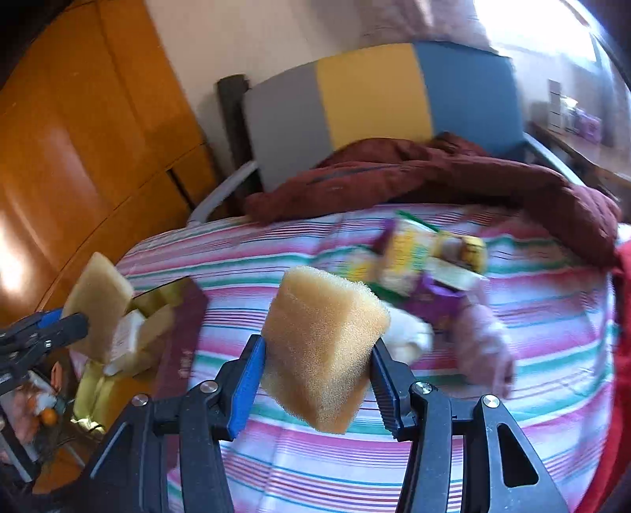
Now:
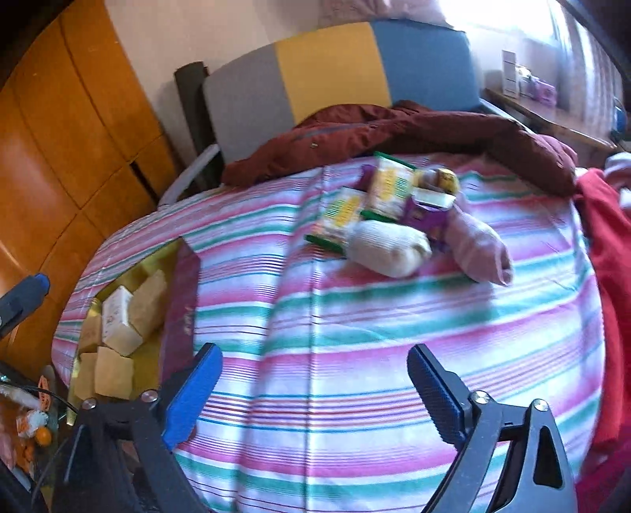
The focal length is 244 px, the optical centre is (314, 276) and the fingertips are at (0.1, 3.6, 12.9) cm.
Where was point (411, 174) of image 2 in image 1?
[434, 239]
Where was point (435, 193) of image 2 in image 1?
[455, 269]
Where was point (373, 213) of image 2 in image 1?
[381, 287]
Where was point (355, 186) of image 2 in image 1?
[372, 245]
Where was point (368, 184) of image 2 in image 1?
[382, 248]
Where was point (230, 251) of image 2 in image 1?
[237, 298]
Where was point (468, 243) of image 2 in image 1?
[471, 346]
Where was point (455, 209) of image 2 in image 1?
[468, 299]
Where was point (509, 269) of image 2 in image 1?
[511, 382]
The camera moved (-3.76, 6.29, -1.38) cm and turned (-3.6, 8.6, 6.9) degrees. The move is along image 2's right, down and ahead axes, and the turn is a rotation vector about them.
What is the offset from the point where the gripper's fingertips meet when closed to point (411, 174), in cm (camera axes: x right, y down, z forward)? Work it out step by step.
Same point in image 1: (434, 239)
Lens distortion: too large to triangulate
Estimated depth ≈ 28.6 cm
Right of the camera ≈ 13.0 cm
Down from the camera ≈ -13.7 cm
Offset = (right, down, depth) - fingertips = (13.0, -13.7, 28.6) - (0.1, 3.6, 12.9) = (12.9, -17.3, 15.7) cm
Would closing now pinch that exact spot? no
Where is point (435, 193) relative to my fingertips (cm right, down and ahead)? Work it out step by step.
Same point in image 1: (455, 269)
Lens distortion: too large to triangulate
Estimated depth ≈ 25.9 cm
Right of the camera ≈ 14.8 cm
Down from the camera ≈ -10.1 cm
Offset = (right, down, depth) - fingertips = (14.8, -10.1, 25.9) - (0.1, 3.6, 12.9) = (14.7, -13.7, 13.0) cm
Would closing now pinch that exact spot? no
